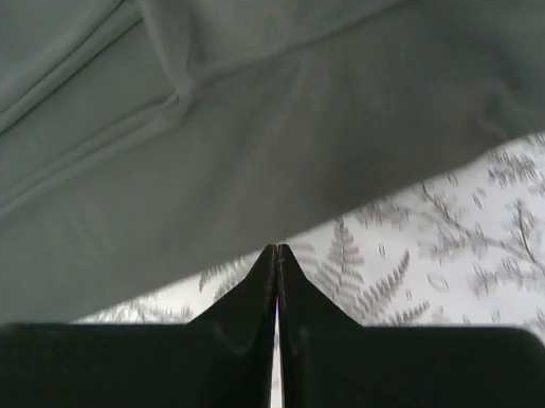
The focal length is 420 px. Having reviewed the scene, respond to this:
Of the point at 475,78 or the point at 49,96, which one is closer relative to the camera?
the point at 475,78

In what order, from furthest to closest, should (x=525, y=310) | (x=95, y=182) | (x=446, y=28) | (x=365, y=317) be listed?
(x=95, y=182)
(x=365, y=317)
(x=525, y=310)
(x=446, y=28)

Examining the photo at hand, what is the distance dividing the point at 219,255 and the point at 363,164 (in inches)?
3.65

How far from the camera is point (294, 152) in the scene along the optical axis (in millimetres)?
194

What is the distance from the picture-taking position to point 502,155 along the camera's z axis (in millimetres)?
166

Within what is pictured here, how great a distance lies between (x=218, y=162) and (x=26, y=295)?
7.37 inches

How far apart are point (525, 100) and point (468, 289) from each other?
0.280 ft

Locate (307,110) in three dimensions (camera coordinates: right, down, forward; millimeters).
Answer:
(16, -42, 185)

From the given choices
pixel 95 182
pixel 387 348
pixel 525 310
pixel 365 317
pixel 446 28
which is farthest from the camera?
pixel 95 182

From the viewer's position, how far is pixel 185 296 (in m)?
0.245

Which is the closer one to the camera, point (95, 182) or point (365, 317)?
point (365, 317)

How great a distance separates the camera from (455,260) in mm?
186

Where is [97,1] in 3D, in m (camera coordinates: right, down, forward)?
(-0.085, -0.098, 0.200)

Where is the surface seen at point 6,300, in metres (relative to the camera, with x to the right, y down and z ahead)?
(-0.192, 0.070, 0.301)

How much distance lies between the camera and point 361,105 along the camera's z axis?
17.7cm

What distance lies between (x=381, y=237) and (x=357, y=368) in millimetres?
168

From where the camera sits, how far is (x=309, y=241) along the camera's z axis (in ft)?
0.678

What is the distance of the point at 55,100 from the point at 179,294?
0.129m

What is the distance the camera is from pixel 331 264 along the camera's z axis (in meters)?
0.207

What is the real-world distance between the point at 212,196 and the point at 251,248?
0.034 meters

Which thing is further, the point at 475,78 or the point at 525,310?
the point at 525,310

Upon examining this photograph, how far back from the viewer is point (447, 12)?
15.5 centimetres

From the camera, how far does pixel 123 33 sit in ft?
0.662
